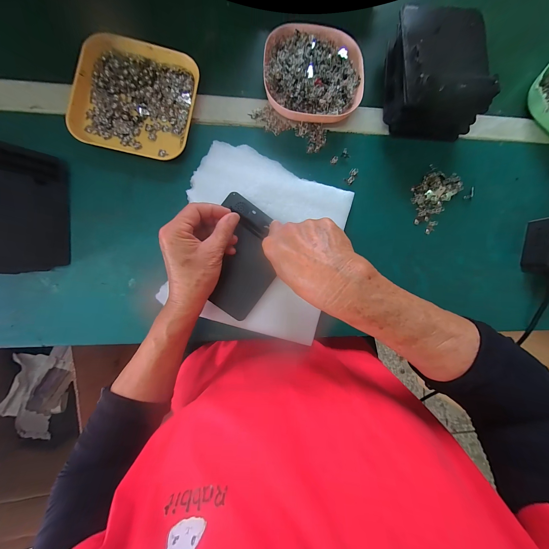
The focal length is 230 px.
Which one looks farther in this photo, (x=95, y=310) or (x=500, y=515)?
(x=95, y=310)

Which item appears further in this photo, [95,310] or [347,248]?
[95,310]

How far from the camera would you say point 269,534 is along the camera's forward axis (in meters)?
0.142

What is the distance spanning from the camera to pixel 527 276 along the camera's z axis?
362 millimetres

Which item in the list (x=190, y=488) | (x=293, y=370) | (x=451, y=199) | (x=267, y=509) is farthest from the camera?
(x=451, y=199)

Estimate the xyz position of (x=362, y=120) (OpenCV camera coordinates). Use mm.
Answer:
(129, -226, 339)

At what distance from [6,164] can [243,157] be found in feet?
0.851

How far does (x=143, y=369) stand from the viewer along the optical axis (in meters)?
0.242

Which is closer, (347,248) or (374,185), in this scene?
(347,248)

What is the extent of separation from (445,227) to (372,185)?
0.129 meters

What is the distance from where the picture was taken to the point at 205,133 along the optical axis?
328 millimetres

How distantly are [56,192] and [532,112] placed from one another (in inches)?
27.07

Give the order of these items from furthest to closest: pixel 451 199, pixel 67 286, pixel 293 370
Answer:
pixel 451 199
pixel 67 286
pixel 293 370

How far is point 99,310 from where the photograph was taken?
0.307 meters

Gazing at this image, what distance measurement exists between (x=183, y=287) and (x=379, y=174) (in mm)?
316

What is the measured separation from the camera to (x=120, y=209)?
1.033ft

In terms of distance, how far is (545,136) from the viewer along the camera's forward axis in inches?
14.16

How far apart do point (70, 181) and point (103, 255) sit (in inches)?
3.97

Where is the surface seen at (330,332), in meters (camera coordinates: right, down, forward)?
(0.081, 0.084, 0.333)

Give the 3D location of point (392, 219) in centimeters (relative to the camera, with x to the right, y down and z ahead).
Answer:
(17.9, -8.4, 35.0)

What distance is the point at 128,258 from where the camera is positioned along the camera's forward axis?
0.316 m

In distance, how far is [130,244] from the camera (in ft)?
1.041

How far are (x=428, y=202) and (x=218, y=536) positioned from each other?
1.422 ft
